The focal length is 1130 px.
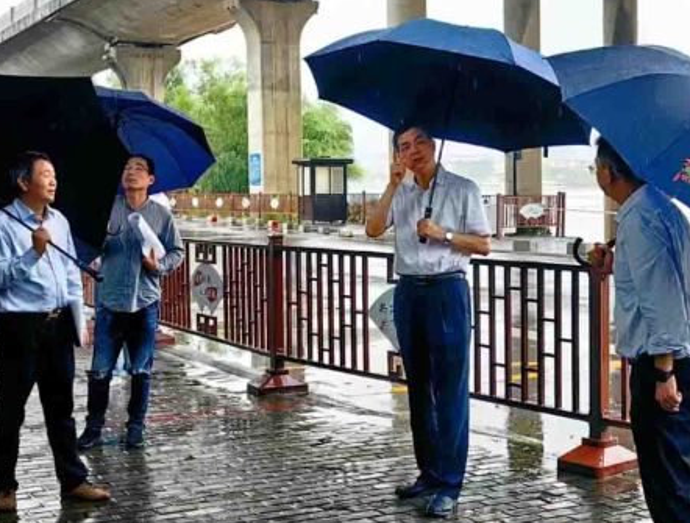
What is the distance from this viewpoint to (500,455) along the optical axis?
712 cm

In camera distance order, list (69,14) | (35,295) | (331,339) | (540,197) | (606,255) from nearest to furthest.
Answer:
(606,255) → (35,295) → (331,339) → (540,197) → (69,14)

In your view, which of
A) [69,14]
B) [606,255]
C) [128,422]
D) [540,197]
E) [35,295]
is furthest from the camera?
[69,14]

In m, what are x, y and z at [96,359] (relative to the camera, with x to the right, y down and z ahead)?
(-1.60, 0.63, 7.28)

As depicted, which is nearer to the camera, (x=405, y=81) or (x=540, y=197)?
(x=405, y=81)

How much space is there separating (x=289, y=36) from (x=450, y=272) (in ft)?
132

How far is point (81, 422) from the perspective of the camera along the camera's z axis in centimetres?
825

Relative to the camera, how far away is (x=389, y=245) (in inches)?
1051

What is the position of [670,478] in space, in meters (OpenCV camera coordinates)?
(1.15, 0.77, 4.07)

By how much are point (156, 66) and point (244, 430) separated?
162ft

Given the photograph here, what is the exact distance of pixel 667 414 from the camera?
4036 millimetres

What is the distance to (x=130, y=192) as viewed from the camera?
23.6 feet

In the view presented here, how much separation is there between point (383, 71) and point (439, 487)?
7.19ft

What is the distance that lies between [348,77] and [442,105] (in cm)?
53

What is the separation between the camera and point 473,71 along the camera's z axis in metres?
5.79

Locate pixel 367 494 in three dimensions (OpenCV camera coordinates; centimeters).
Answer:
(12, 127, 623)

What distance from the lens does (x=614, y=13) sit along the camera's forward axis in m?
37.0

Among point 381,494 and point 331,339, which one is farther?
point 331,339

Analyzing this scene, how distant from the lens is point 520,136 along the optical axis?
6.02m

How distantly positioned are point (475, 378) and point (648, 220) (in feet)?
11.6

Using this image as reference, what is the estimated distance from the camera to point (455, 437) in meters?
5.90

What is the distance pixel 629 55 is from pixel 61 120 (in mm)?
3128

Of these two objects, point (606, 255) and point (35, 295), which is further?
point (35, 295)
